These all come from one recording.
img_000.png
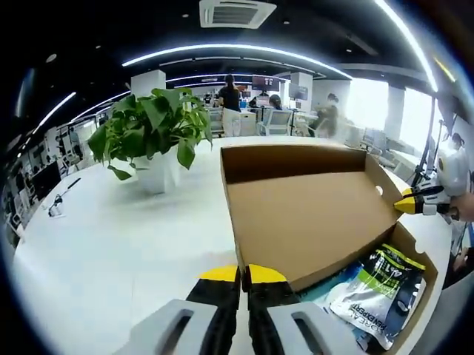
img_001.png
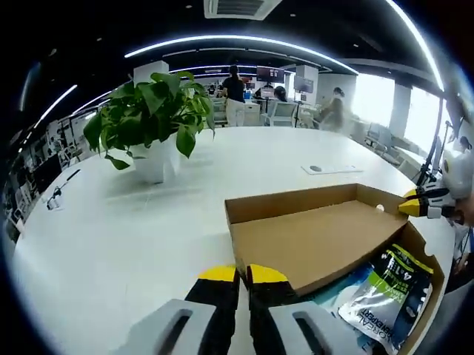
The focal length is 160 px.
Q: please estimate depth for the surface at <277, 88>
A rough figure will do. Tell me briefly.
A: Looks like 7 feet.
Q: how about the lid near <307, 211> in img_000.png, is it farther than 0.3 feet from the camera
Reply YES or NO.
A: YES
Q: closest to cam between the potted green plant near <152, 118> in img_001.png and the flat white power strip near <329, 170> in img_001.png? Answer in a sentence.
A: The potted green plant is closer to the camera.
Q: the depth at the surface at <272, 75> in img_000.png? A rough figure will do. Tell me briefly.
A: Roughly 16 feet from the viewpoint.
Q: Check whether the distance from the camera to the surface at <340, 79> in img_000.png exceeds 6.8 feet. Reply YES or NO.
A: YES
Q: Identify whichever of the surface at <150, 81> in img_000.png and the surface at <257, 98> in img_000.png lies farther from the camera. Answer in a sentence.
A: The surface at <150, 81> in img_000.png sits farther back.
